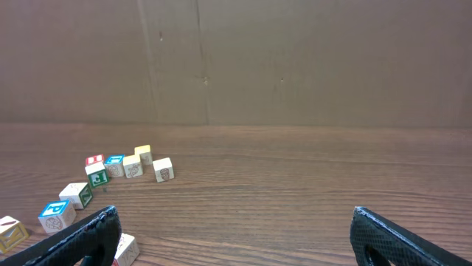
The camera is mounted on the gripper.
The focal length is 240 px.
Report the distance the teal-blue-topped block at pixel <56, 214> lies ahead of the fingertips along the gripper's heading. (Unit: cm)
Around 17.7 cm

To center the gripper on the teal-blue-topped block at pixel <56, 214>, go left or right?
Left

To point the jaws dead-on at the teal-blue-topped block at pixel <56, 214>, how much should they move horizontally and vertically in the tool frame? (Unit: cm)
Left 24.6 cm, down 16.8 cm

